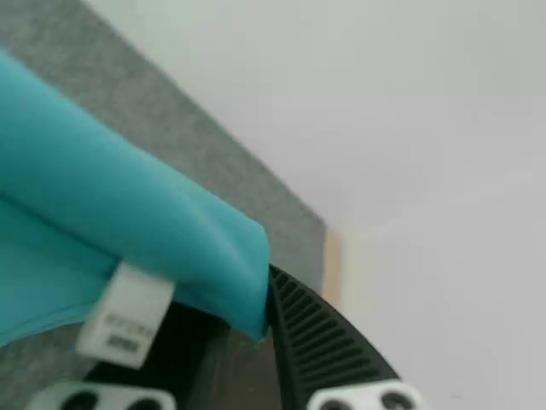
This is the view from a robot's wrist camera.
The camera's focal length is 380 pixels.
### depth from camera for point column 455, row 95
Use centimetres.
~52.7 cm

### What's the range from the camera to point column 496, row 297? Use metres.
~0.527 m

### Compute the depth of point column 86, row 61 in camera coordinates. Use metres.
~0.449 m

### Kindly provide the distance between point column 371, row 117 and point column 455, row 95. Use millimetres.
~114 mm

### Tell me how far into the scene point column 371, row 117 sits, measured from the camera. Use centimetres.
~57.4 cm

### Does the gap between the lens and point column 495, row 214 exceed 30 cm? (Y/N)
Y

